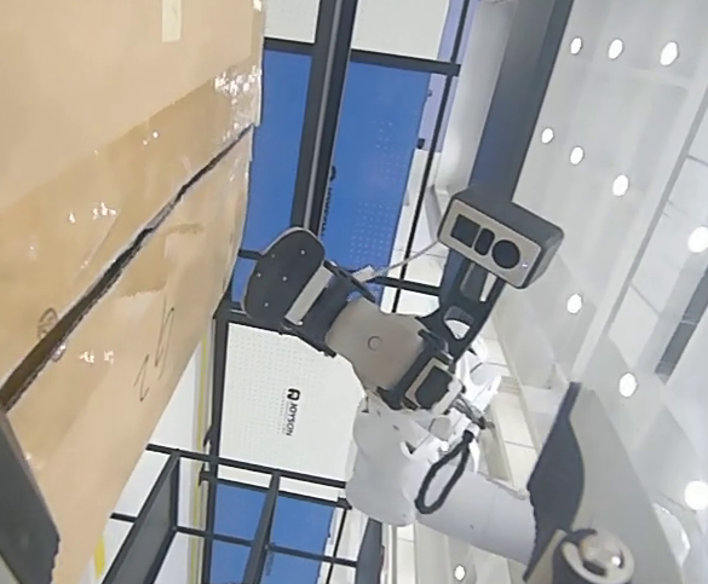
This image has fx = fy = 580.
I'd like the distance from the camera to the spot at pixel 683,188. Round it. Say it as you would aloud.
Five hundred sixty centimetres.
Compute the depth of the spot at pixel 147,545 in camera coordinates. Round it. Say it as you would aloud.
One hundred fifty centimetres.
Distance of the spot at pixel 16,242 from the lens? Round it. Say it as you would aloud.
Eleven centimetres.
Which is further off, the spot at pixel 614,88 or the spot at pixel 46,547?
The spot at pixel 614,88.
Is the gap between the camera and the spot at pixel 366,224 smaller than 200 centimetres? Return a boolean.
False
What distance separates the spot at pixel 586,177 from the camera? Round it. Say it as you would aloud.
Six hundred thirty centimetres.
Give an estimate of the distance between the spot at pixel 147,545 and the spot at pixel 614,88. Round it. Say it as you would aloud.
Six hundred nineteen centimetres.
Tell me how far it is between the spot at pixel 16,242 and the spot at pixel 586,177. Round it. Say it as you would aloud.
Six hundred seventy-three centimetres.
